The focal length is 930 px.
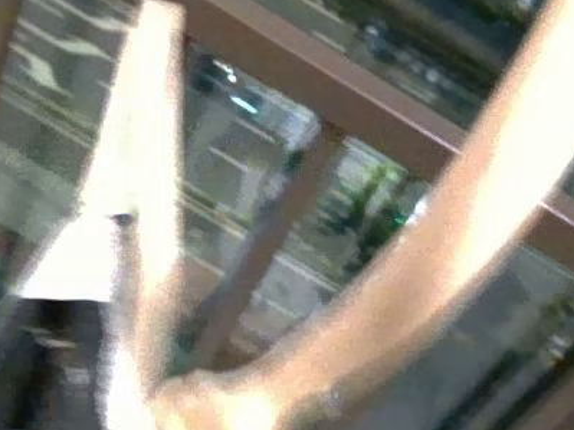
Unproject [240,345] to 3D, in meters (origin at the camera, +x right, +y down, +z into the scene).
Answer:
(-0.042, 0.118, 0.827)

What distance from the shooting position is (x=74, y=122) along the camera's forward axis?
75.9cm

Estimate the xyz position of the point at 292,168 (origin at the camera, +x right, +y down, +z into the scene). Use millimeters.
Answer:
(3, -33, 706)

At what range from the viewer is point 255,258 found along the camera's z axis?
0.762 meters

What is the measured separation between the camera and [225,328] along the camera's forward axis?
818 millimetres

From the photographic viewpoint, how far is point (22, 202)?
829 mm

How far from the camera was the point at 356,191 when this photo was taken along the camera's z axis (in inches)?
27.42

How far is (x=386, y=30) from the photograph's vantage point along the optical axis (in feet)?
2.074

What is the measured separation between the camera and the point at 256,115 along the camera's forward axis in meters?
0.691

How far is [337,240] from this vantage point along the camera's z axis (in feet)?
2.394

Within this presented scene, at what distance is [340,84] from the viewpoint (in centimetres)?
57.1
